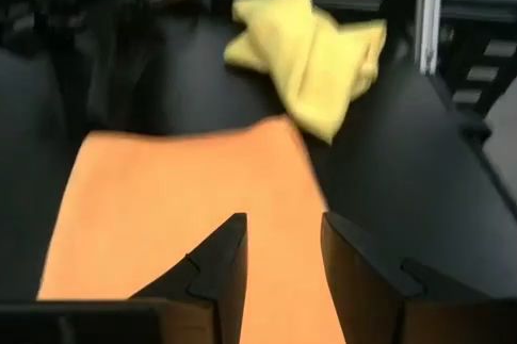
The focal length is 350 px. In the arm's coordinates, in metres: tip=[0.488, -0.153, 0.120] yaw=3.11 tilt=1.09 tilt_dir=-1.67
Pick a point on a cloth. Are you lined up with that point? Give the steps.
Cloth: at (317, 54)
Where the gripper would land if lowered vertically: (249, 343)
Offset right in the image ≈ 0.057 m
Offset up in the image ≈ 0.239 m
Image right, in the arm's axes = (cos(yaw), sin(yaw)) = (cos(3.11), sin(3.11)) = (-1.000, 0.032)
Image up, in the arm's axes = (-sin(yaw), cos(yaw)) = (-0.032, -1.000)
Move = offset right * image right + offset up * image up = 0.057 * (-1.000, 0.032) + 0.239 * (-0.032, -1.000) = (-0.065, -0.237) m
Goal = tip + move = (0.488, -0.153) + (-0.065, -0.237) = (0.423, -0.390) m
Distance to move = sqrt((-0.065)^2 + (-0.237)^2) = 0.246 m
Lined up (within 0.02 m)? 0.246 >= 0.02, so no
